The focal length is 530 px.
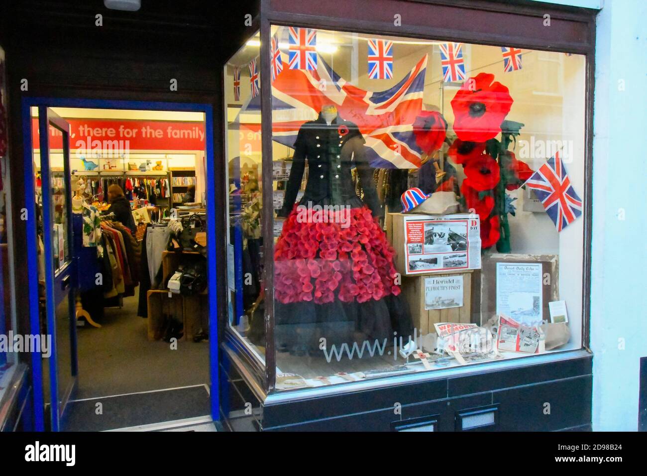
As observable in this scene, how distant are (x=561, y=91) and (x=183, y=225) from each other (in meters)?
3.57

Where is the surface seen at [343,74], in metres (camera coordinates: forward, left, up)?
(3.21, -0.12, 0.98)

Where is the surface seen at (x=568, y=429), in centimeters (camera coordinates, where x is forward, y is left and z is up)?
(310, -142, -111)

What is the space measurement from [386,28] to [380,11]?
9cm

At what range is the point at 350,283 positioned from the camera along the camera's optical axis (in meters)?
3.19

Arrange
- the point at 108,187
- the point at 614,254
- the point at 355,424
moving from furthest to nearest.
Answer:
1. the point at 108,187
2. the point at 614,254
3. the point at 355,424

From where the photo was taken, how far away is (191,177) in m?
8.33

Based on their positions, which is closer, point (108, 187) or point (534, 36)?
point (534, 36)

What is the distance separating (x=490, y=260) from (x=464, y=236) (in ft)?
0.81

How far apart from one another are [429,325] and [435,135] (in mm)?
1268

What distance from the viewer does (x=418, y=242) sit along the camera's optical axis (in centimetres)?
332

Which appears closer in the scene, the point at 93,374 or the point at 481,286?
the point at 481,286

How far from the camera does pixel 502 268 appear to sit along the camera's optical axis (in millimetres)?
3445

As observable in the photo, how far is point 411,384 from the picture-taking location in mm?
2771

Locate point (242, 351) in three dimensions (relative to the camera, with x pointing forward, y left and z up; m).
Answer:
(3.04, 0.46, -0.65)

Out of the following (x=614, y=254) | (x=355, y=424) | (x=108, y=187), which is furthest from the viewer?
(x=108, y=187)

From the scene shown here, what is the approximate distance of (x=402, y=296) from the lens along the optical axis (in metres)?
3.31

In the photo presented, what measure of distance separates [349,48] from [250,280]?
143cm

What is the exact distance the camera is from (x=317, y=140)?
3260 mm

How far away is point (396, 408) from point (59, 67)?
260cm

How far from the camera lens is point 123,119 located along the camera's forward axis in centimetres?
721

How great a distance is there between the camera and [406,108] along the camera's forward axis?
347 centimetres

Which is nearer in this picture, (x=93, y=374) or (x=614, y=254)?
(x=614, y=254)
